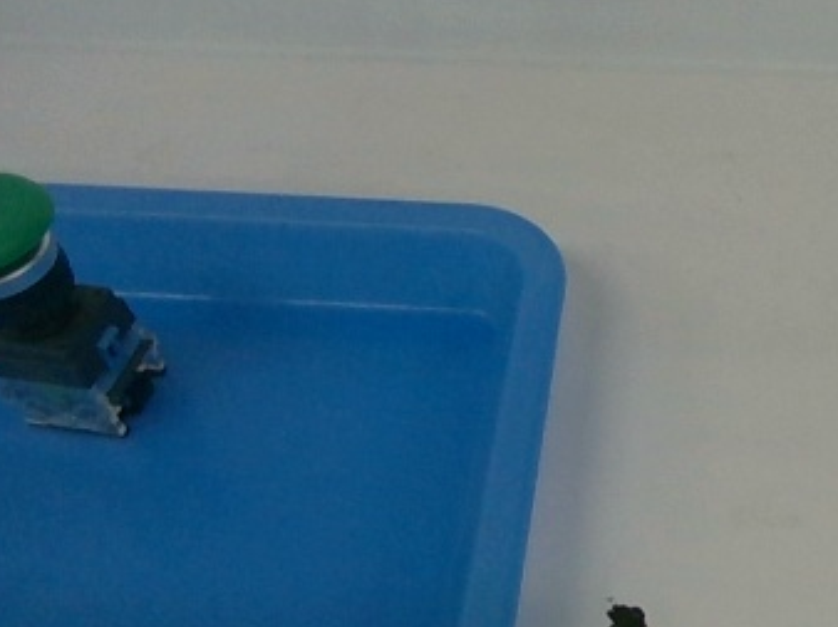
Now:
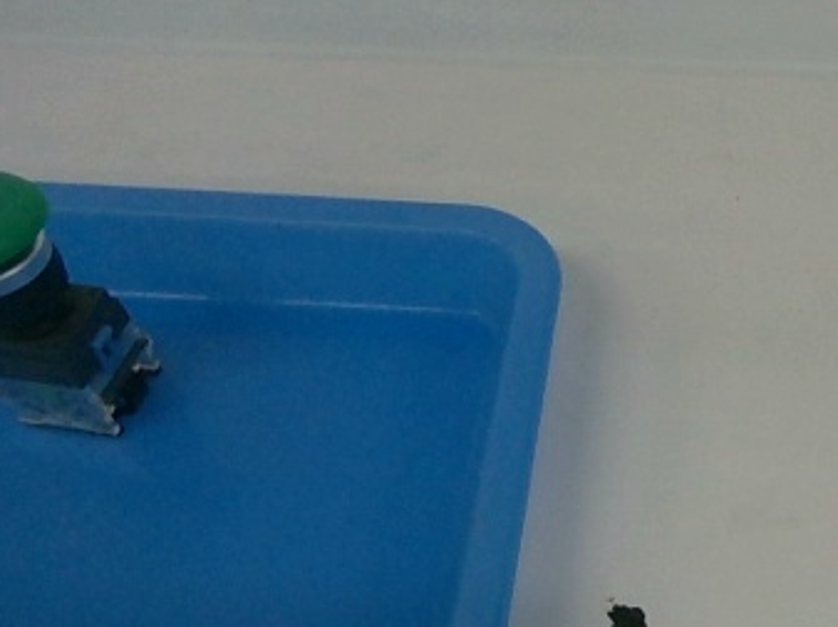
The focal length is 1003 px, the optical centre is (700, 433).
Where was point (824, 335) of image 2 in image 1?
[826, 335]
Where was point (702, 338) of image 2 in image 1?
[705, 338]
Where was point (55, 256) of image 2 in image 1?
[61, 257]
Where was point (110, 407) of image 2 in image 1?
[116, 408]
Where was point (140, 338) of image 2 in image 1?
[144, 338]
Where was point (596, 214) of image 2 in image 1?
[598, 214]
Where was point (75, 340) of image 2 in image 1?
[81, 341]
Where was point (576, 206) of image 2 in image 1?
[578, 207]
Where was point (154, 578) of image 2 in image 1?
[160, 579]
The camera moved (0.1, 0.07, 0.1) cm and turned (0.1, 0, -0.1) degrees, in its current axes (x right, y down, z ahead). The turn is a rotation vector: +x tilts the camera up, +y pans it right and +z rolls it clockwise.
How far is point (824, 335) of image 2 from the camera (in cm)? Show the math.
Same point in image 1: (826, 335)
Lens distortion: small
Corrected for the turn = (826, 335) rotated by (-0.1, 0, 0.1) degrees = (826, 337)
Shift in x = 826 - 824 = 2 px, too small to triangulate
Estimated depth ≈ 34.8 cm
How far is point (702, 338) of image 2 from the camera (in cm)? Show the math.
Same point in image 1: (705, 338)
Lens distortion: small
Corrected for the turn = (705, 338) rotated by (-0.1, 0, 0.1) degrees = (705, 340)
Shift in x = 705 - 702 = 3 px, too small to triangulate
Estimated depth ≈ 34.4 cm
